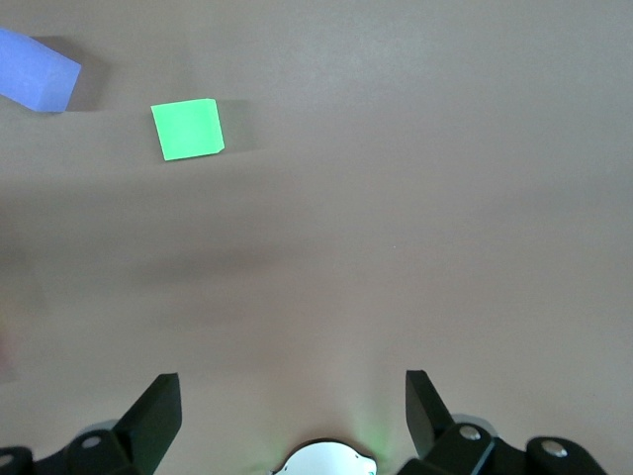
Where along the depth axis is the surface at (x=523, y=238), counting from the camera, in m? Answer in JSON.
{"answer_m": 0.574}
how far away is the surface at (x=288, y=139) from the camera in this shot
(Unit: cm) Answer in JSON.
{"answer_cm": 49.4}
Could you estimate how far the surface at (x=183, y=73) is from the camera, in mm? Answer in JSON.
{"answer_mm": 458}
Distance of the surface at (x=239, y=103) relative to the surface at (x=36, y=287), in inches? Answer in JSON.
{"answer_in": 14.9}
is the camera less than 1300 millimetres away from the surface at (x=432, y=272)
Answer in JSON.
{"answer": true}
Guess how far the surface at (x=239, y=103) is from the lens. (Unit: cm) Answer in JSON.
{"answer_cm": 47.5}
